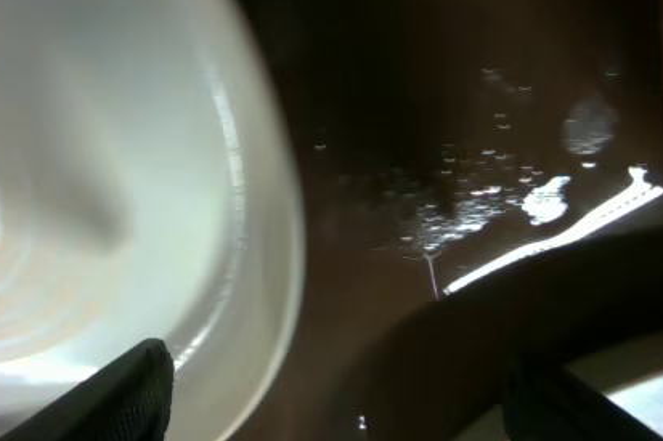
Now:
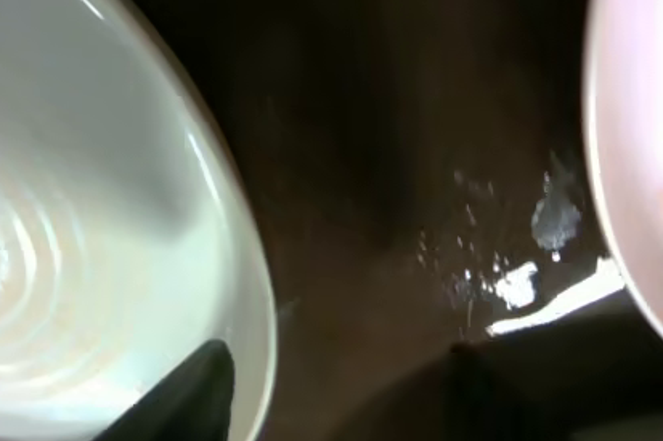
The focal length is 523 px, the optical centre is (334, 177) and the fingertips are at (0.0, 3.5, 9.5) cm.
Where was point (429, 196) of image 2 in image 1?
[462, 103]
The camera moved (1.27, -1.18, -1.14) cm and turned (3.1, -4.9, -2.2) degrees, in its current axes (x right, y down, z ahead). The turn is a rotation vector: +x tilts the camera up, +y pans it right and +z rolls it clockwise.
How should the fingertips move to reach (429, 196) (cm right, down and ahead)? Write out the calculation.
Match in image 1: (462, 103)
Lens distortion: small
Without the rotation = (462, 103) rotated by (-3.1, 4.9, 2.2) degrees = (512, 136)
Shift in x = 512 - 429 = 83 px
Pixels from centre = 512 - 334 = 178 px
Depth = (focal length * move right - pixels from centre * move ahead) / shift = (523 * 1.27 - 178 * (-1.14)) / 83 = (664.21 - (-202.92)) / 83 = 867.13 / 83 = 10.4 cm
Right of the camera = (x - centre x) * depth / focal length = (429 - 334) * 10.4 / 523 = 1.9 cm
Down from the camera = (y - centre y) * depth / focal length = (196 - 177) * 10.4 / 523 = 0.4 cm
Offset = (right, down, depth) - fingertips = (1.9, 0.4, 10.4) - (0.0, 3.5, 9.5) = (1.9, -3.1, 0.9) cm
Between the fingers? no
